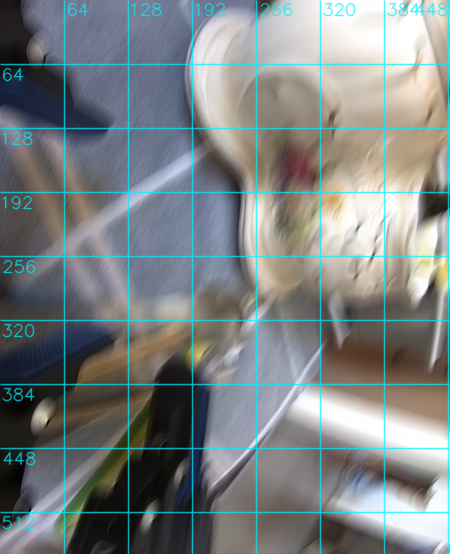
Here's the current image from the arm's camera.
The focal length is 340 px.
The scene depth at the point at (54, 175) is one hundred twenty-eight millimetres.
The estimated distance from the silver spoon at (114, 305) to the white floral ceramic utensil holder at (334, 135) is one hundred thirty millimetres.
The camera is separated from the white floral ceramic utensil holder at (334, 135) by one hundred twenty-four millimetres.
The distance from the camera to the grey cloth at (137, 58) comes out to one hundred forty-three millimetres.
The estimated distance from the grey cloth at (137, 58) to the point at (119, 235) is ninety-four millimetres.
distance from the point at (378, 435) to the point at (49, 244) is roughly one thousand one hundred fourteen millimetres
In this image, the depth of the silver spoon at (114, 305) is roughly one hundred sixty-five millimetres.
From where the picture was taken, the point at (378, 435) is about nine hundred twenty-four millimetres away.
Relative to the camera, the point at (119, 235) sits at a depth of one hundred fifty-nine millimetres.
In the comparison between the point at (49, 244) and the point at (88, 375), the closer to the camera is the point at (49, 244).
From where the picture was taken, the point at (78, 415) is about one hundred fifty-four millimetres away.
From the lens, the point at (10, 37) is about fifty millimetres away.
